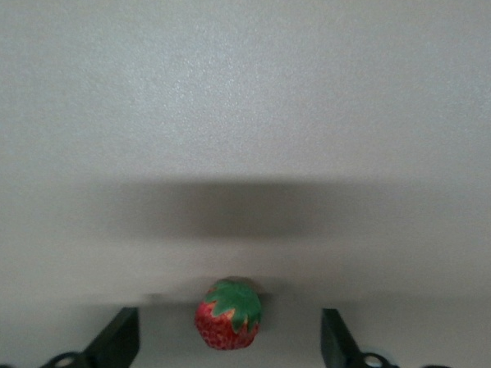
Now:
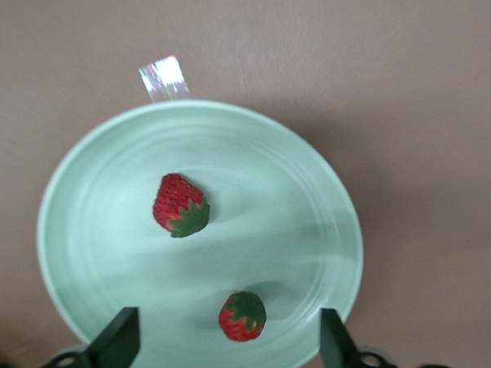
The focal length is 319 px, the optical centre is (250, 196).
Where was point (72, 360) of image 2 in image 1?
on the gripper
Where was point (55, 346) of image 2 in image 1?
out of view
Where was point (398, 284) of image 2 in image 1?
out of view
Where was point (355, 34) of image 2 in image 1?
out of view
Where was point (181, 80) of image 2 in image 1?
out of view
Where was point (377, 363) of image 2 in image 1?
on the gripper
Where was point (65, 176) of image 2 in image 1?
out of view
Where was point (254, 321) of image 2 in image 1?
moved
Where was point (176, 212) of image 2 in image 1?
out of view
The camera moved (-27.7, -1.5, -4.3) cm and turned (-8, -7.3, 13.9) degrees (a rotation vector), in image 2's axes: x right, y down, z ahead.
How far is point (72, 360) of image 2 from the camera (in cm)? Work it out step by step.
Same point in image 1: it moves with the camera, so can't triangulate
Estimated depth ~ 10.5 cm
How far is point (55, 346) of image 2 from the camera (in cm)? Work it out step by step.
Same point in image 1: out of view, so can't triangulate
Estimated depth ~ 24.7 cm
